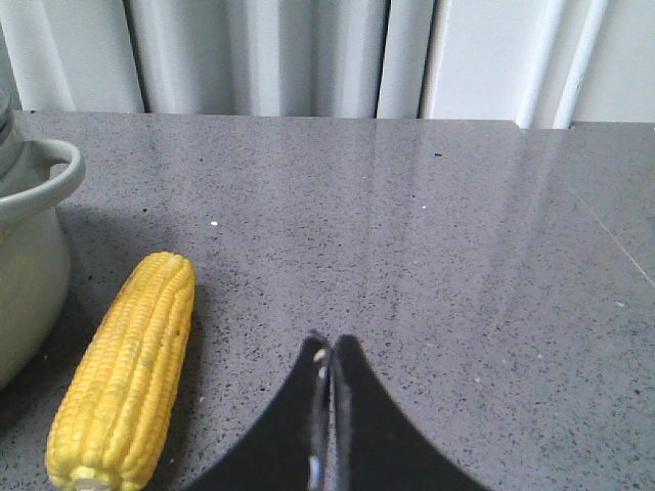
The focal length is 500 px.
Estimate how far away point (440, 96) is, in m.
0.647
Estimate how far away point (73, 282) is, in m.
0.368
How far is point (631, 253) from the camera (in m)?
0.427
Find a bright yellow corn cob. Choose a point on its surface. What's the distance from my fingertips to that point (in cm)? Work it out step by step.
Where the fingertips would meet: at (334, 370), depth: about 11.7 cm
Bright yellow corn cob: at (110, 427), depth: about 22.2 cm
Forward = object depth - fingertip depth = 22.2 - 11.7 = 10.5 cm
Right of the fingertips: about -9.8 cm
Down from the fingertips: about 5.2 cm
Straight-line distance = sqrt(forward^2 + right^2 + down^2) = sqrt(10.5^2 + (-9.8)^2 + 5.2^2) = 15.3 cm
